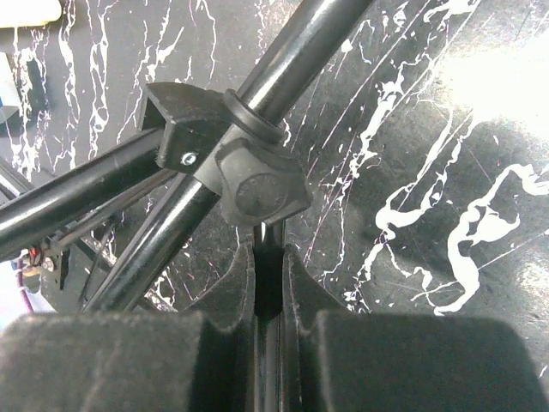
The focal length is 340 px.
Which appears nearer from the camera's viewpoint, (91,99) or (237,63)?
(237,63)

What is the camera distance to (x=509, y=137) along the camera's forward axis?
0.517 feet

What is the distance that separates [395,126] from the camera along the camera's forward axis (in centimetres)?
18.3

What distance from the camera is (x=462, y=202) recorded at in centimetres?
17.4

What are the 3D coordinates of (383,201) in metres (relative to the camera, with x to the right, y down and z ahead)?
(0.063, -0.005, 0.195)

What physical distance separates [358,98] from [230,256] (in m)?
0.151

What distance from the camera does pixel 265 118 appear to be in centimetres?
9.7

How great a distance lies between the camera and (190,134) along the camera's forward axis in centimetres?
9.1

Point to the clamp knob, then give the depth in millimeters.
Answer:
(258, 193), 99 millimeters

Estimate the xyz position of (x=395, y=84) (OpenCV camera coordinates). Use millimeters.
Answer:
(64, -67, 180)

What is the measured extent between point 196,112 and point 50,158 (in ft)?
1.256

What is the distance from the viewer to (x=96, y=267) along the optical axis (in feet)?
1.251

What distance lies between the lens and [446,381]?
0.098ft

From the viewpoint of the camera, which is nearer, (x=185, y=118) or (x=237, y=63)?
(x=185, y=118)

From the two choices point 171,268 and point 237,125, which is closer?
point 237,125

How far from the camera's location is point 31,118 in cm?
39.1

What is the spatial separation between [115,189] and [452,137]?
0.158 meters

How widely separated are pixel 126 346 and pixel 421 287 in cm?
19.2
